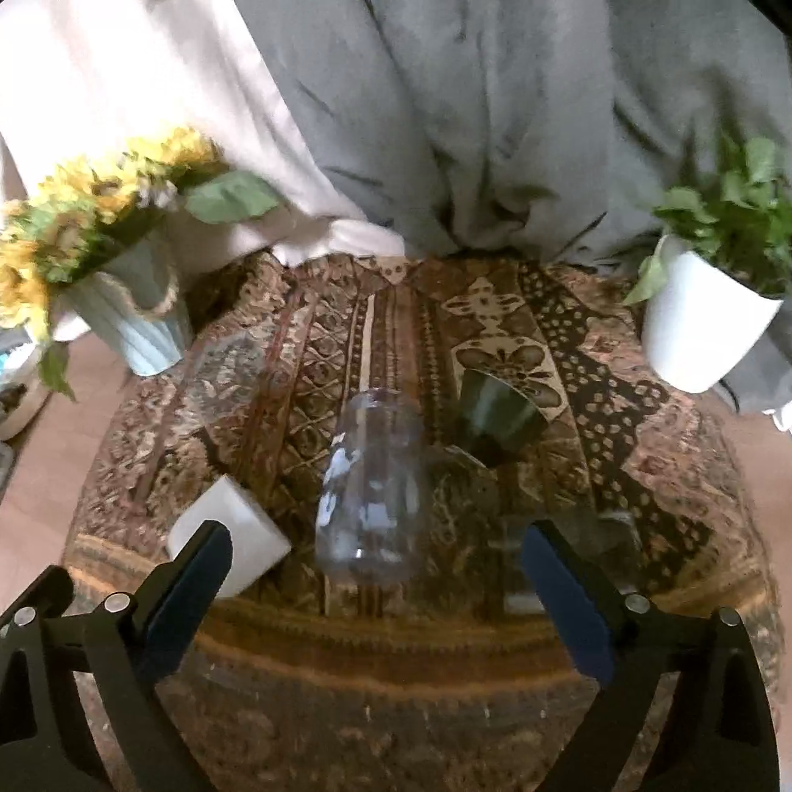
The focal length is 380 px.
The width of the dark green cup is 2.3 inches.
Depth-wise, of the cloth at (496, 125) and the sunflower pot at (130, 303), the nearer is the cloth.
